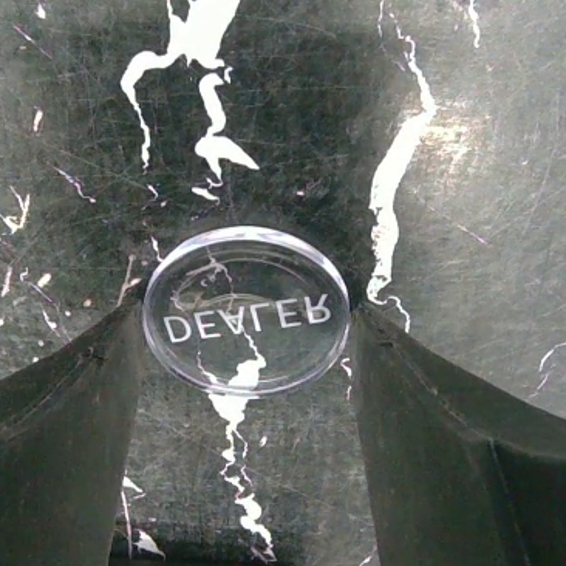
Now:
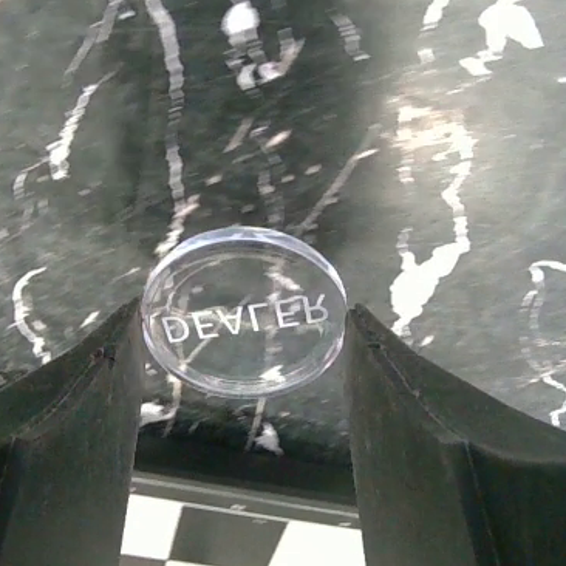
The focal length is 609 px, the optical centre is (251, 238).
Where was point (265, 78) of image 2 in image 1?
[12, 229]
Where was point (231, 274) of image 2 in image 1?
hidden
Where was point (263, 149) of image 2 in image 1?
[37, 290]
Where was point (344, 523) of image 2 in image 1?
out of view
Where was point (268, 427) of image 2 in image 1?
[142, 533]
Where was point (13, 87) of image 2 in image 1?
out of view
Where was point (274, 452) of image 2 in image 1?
[157, 555]
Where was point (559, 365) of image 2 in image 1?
hidden
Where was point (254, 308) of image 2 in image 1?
hidden
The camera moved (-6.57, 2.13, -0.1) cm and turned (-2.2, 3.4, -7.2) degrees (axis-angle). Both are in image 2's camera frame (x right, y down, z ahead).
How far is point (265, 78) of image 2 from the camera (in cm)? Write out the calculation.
In image 1: (12, 229)
Lens distortion: small
With the camera's turn undone = (12, 229) rotated by (2.2, -3.4, 7.2) degrees = (-27, 172)
Parallax in x = -27 - 265 = -292 px
Pixels from centre = -27 - 251 = -278 px
Depth = (focal length * move right - pixels from centre * move ahead) / parallax = (609 * (-6.57) - (-278) * (-0.1)) / (-292) = (-4001.13 - 27.8) / (-292) = -4028.93 / (-292) = 13.8 cm
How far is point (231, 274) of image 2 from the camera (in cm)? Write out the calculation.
In image 1: hidden, so can't triangulate
Estimated depth ≈ 14.3 cm
